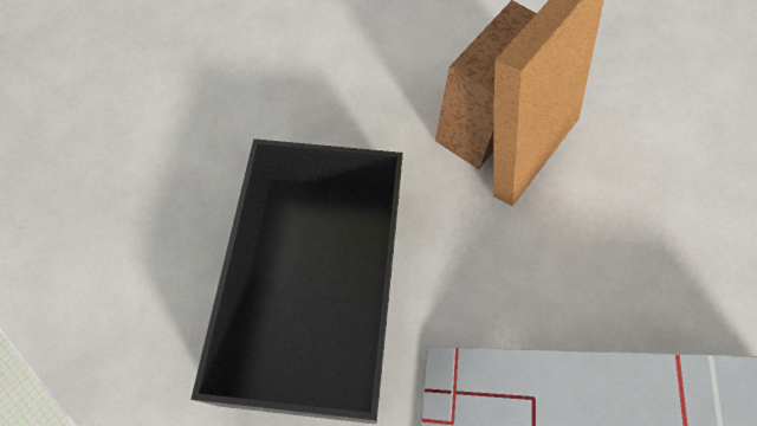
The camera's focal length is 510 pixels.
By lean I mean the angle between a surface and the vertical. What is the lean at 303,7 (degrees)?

90

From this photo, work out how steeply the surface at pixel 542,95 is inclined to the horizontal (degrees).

77

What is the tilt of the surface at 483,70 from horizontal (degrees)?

0

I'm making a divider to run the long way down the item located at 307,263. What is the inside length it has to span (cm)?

12

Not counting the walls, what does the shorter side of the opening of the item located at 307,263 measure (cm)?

7

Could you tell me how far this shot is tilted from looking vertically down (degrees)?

24

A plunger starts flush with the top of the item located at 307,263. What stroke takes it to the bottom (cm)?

4

